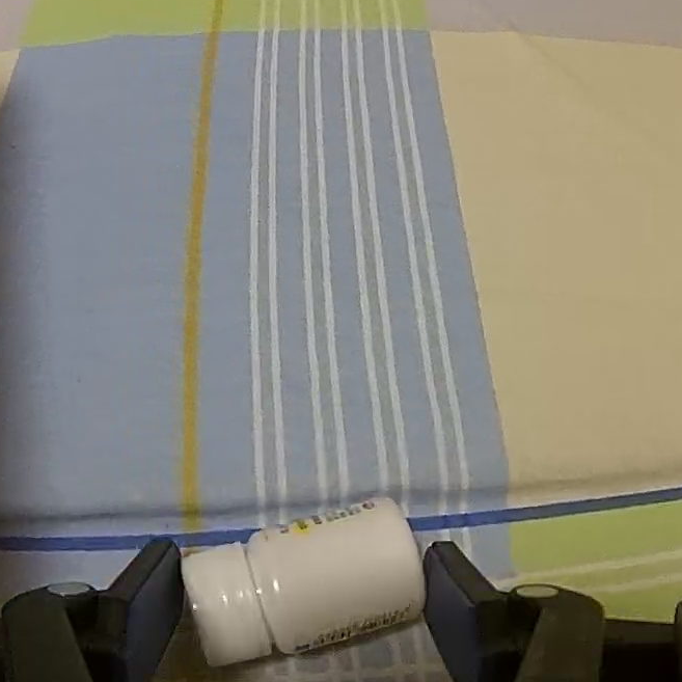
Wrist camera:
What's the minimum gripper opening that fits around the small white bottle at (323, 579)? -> Approx. 2.4 cm
